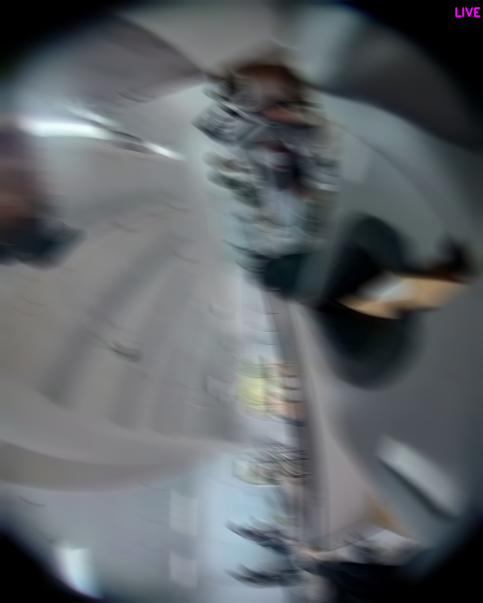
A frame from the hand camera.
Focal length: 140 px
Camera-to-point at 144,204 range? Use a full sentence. The range from the camera to the point at 144,204 is 8.3 feet.
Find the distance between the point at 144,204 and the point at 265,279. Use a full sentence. Measured point to point, the point at 144,204 and the point at 265,279 are 11.6 feet apart.
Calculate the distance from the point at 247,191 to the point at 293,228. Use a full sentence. A straight line from the point at 247,191 to the point at 293,228 would be 2.3 feet long.
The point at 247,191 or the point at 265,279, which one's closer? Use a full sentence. Of the point at 265,279 and the point at 247,191, the one in front from the camera's view is the point at 265,279.
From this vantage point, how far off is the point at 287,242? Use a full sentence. The camera is separated from the point at 287,242 by 4.5 feet.
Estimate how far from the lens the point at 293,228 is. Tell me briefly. The point at 293,228 sits 3.8 feet from the camera.
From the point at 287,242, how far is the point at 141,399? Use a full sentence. The estimated distance from the point at 141,399 to the point at 287,242 is 13.3 feet.
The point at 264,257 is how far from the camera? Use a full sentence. In camera coordinates, the point at 264,257 has a depth of 3.9 feet.
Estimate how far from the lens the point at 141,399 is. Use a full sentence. Measured from the camera, the point at 141,399 is 8.2 feet away.
